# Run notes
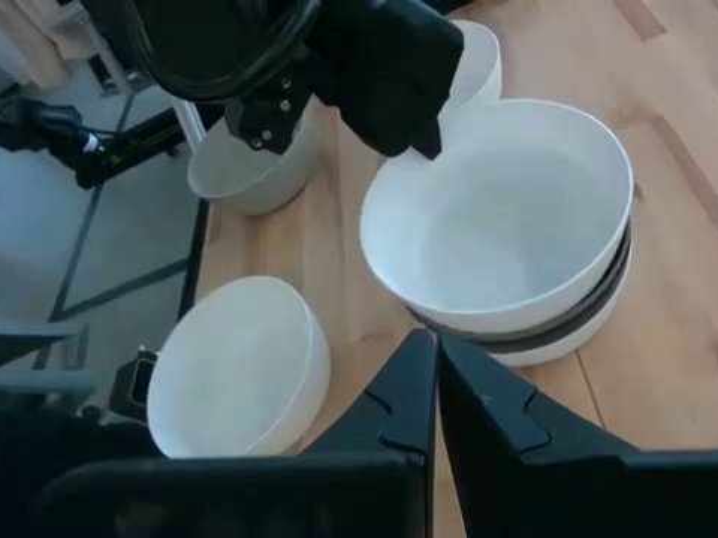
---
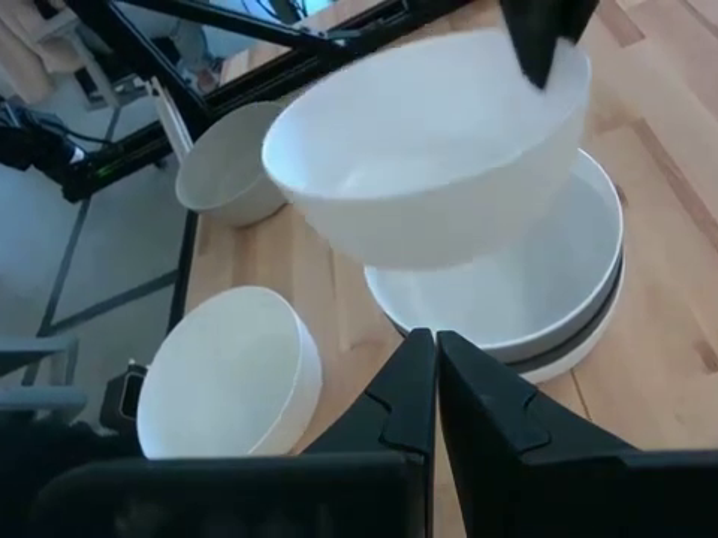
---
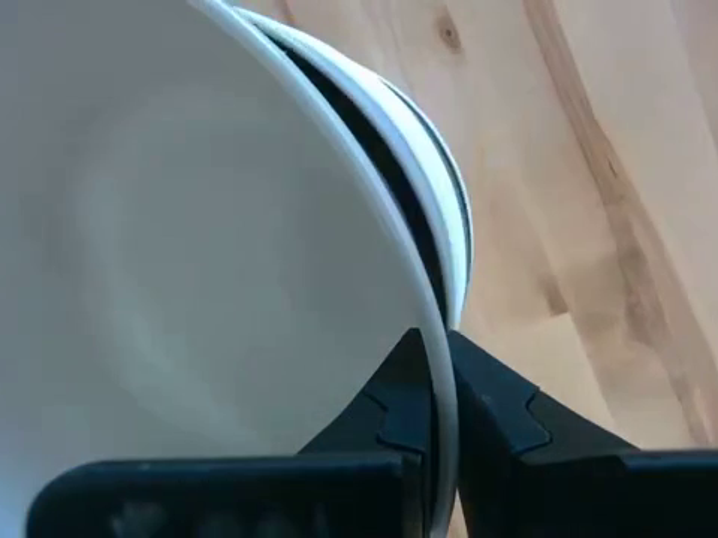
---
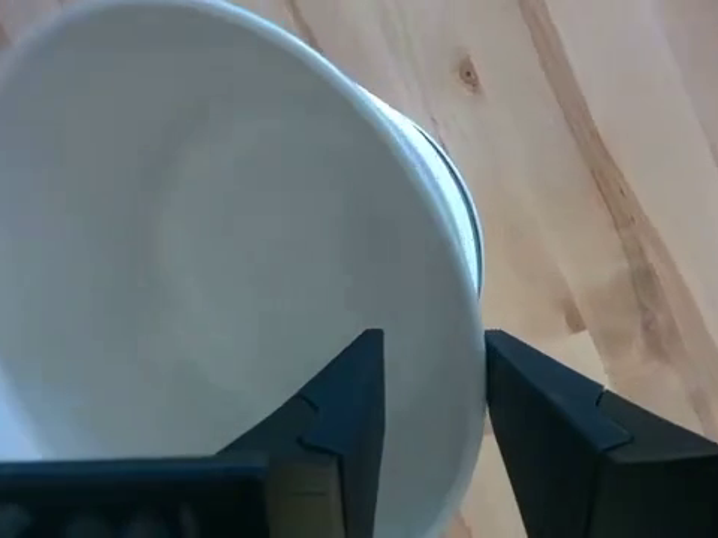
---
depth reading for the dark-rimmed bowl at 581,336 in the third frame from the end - 269 millimetres.
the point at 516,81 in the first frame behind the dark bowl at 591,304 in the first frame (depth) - 239 millimetres.
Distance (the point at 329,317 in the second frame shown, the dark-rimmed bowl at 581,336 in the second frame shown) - 236 millimetres.
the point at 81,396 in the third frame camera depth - 160 millimetres.
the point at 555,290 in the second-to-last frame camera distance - 253 millimetres.
